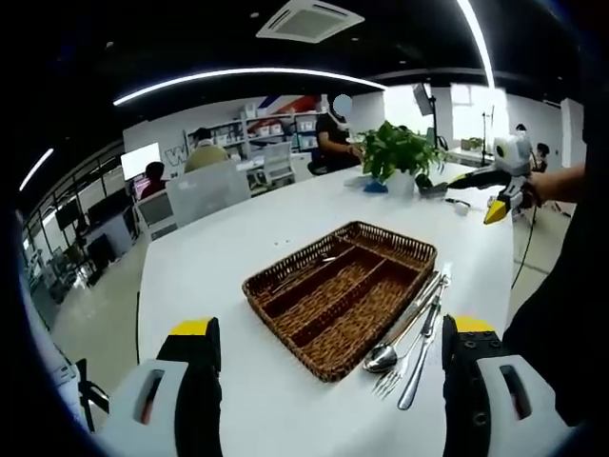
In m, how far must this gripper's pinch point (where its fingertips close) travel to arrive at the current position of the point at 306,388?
0.191

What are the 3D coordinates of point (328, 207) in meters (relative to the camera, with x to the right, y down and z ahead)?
(0.021, -0.112, 0.811)

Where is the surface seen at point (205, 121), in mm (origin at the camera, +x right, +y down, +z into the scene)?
(-2777, -2651, 3543)

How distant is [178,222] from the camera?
0.884 m

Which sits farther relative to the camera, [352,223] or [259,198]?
[259,198]

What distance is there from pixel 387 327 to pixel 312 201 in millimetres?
699

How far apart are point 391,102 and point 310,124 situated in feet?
7.761

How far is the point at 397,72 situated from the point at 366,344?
18.103ft

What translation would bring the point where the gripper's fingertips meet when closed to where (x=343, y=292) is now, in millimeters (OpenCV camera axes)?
(40, 63, 256)

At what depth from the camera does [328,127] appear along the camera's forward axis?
1572 millimetres

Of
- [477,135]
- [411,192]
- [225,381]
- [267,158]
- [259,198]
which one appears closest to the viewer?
[225,381]

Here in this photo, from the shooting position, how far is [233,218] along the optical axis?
83.4 cm

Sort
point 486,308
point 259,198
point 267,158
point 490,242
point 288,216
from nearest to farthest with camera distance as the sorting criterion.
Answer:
point 486,308 → point 490,242 → point 288,216 → point 259,198 → point 267,158

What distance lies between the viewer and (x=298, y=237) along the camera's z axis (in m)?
0.609

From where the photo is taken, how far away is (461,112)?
3.388 meters

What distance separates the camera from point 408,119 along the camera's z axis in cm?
431.7

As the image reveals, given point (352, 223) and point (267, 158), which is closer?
point (352, 223)

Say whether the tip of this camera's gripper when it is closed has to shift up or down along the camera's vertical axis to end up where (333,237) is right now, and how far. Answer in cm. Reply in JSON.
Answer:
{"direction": "up", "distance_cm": 4.3}

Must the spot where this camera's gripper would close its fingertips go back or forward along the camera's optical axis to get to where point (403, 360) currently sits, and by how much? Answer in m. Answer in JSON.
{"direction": "forward", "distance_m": 0.116}

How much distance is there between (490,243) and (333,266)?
1.581 feet

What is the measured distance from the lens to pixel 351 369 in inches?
9.43

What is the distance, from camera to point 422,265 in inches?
16.63

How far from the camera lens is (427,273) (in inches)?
14.56

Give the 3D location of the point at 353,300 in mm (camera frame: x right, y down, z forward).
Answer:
(54, 118, 347)

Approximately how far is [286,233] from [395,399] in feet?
1.805

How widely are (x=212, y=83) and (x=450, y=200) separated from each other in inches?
186.47
